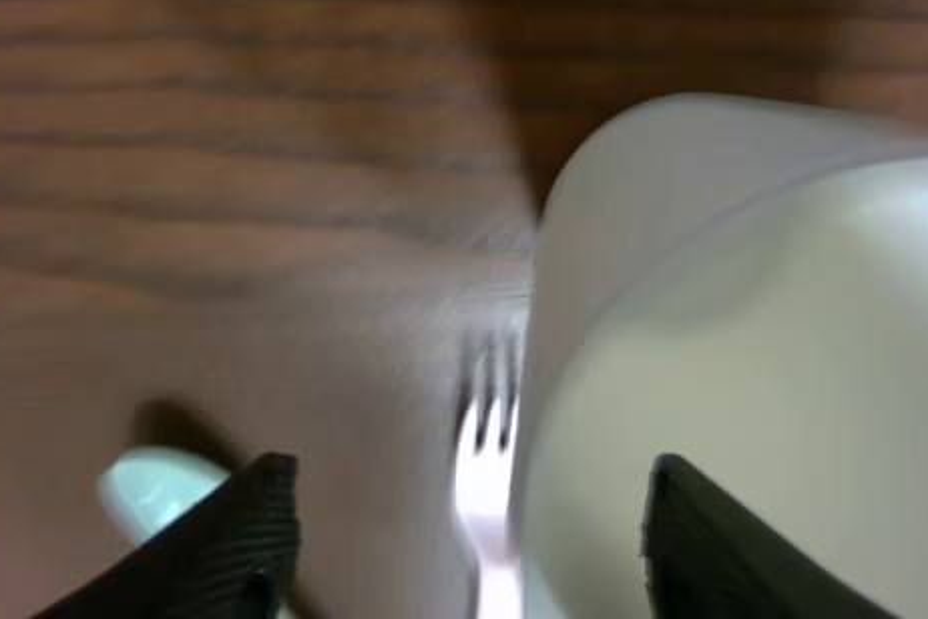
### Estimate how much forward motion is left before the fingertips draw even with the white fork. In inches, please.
2.4 in

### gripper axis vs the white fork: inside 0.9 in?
no

